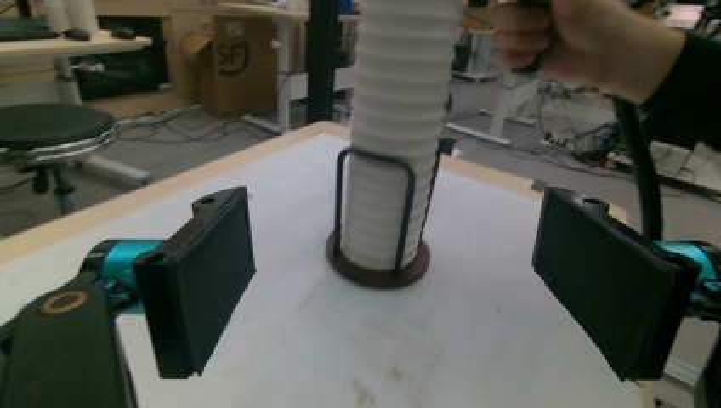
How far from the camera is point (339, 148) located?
25.31 inches

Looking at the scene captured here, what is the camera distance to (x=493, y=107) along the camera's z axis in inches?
137.07

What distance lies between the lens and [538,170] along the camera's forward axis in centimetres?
232.1

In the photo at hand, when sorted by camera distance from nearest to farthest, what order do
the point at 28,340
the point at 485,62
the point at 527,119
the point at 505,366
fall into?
the point at 28,340 < the point at 505,366 < the point at 527,119 < the point at 485,62

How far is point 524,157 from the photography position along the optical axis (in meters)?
2.496

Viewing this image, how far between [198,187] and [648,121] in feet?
9.278

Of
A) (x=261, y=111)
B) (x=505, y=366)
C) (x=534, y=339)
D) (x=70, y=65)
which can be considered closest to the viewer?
(x=505, y=366)

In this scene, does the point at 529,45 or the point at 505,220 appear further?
the point at 505,220

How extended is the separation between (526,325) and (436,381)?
4.32 inches

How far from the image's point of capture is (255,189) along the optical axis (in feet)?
1.589

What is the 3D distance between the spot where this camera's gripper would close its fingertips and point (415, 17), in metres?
0.198

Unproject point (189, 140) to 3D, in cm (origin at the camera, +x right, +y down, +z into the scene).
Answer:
(-98.8, -36.1, 214.0)

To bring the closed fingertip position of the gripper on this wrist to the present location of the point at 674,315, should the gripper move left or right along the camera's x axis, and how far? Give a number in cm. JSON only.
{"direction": "right", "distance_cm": 4.4}

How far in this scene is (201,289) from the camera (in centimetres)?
6.8

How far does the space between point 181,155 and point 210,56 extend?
0.781 m

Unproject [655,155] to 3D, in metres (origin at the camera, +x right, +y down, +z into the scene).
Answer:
(1.884, -0.296, 2.321)

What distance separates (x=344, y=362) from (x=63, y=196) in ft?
3.586

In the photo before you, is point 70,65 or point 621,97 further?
point 70,65

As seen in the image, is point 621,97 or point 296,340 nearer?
point 296,340

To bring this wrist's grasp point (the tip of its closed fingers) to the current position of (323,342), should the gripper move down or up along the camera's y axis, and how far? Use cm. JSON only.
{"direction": "down", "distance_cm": 10.3}

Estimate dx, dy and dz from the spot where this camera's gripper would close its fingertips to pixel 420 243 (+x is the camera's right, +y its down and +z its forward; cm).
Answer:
(5.5, 3.8, 27.8)

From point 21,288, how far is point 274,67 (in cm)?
251.0

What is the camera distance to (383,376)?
0.872 feet

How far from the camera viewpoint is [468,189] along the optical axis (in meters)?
0.552

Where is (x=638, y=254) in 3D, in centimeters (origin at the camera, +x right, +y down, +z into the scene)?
(5.2, 1.0, 6.8)

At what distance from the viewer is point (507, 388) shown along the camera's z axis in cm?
26.7

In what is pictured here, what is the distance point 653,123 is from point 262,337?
2.881 metres
